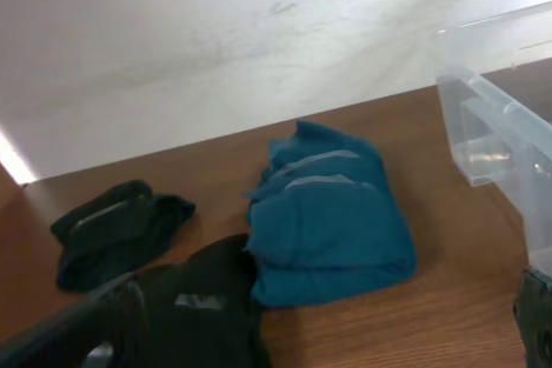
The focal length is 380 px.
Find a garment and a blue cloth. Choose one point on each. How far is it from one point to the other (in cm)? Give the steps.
Garment: at (113, 233), depth ≈ 38.9 cm
Blue cloth: at (330, 243), depth ≈ 27.6 cm
Offset across the image ≈ 22.4 cm
Depth offset = 38.9 − 27.6 = 11.3 cm
Total distance = √(offset across the image² + depth offset²) = √(22.4² + 11.3²) = 25.1 cm
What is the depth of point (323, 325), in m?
0.285
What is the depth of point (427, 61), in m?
0.601
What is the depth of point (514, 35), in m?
0.384
